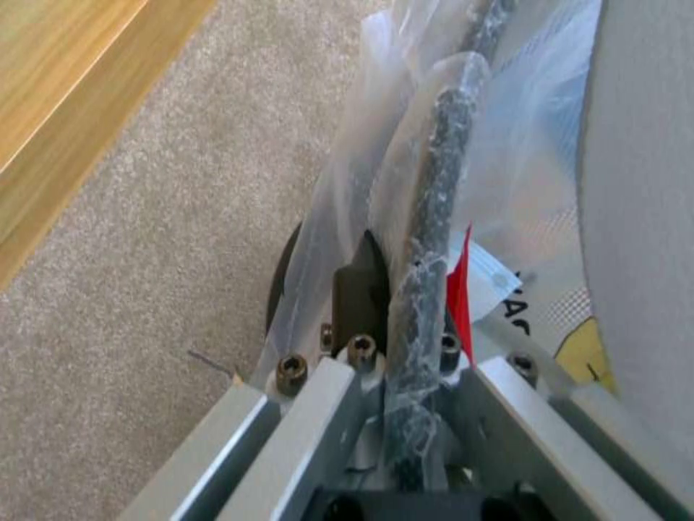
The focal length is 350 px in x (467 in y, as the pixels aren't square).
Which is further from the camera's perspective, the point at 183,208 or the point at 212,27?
the point at 212,27

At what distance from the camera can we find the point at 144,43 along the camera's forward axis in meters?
0.408

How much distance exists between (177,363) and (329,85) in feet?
1.186

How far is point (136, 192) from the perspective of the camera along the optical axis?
420 mm

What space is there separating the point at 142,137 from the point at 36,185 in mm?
124

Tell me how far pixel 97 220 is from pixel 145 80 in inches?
5.68

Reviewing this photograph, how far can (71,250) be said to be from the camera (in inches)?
15.13

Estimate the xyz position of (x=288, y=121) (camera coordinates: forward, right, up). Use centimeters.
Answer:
(50.3, -8.0, 15.2)

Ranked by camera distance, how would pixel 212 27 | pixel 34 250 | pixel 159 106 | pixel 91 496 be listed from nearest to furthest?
pixel 91 496 → pixel 34 250 → pixel 159 106 → pixel 212 27

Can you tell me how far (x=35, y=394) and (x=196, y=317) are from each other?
0.512 feet

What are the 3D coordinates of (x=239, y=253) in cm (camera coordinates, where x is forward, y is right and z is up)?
(43.5, -12.9, 0.9)

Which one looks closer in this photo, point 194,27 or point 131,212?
point 131,212

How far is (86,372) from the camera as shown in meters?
0.358

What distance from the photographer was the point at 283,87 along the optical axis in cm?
51.6

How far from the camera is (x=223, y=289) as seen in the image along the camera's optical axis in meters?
0.418

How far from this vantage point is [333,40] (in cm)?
56.6

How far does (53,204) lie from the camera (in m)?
0.373

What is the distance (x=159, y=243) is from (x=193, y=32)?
0.242m

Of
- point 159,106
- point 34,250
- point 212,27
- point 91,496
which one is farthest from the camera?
point 212,27

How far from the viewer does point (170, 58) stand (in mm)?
469

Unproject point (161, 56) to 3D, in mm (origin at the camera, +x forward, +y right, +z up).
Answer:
(450, -235, 199)

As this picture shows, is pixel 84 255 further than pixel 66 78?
Yes

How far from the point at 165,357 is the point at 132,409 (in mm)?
49
